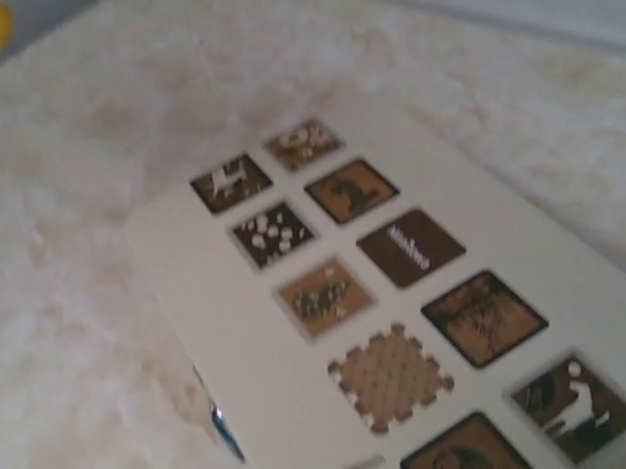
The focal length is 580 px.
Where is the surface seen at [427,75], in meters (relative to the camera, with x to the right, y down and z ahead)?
(0.098, -0.135, 0.519)

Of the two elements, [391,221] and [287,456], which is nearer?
[287,456]

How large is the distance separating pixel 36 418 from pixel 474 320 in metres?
0.269

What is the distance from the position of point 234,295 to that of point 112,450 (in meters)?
0.130

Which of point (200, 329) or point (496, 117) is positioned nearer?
point (200, 329)

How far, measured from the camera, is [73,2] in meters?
0.782

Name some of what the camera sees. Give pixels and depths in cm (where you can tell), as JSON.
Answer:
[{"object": "padlock", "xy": [226, 429]}, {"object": "patterned box", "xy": [254, 297], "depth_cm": 27.4}]

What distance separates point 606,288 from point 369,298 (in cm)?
9.9

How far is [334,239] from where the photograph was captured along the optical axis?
0.291 meters

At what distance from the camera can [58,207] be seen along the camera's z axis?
475 mm

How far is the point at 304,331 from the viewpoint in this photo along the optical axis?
0.843ft

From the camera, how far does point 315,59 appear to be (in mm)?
565

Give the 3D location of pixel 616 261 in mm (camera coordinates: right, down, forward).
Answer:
(185, 17, 362)

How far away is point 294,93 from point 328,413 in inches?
14.29

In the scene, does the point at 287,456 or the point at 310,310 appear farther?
the point at 310,310

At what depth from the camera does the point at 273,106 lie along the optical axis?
1.717 ft

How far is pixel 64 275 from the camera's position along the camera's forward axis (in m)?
0.421

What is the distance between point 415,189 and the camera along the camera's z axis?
30.6 cm
